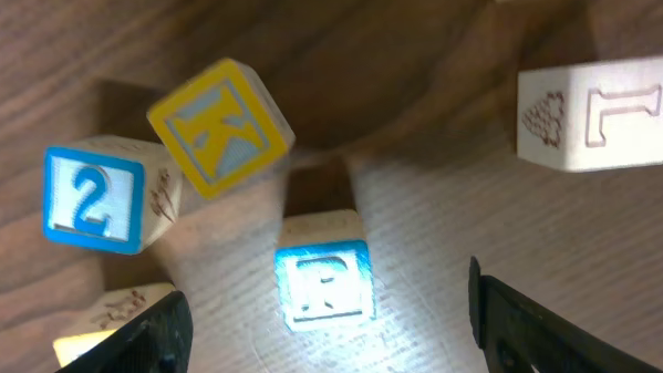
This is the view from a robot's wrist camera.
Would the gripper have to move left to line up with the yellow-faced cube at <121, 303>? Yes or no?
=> yes
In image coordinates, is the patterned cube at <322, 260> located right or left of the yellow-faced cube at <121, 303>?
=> right
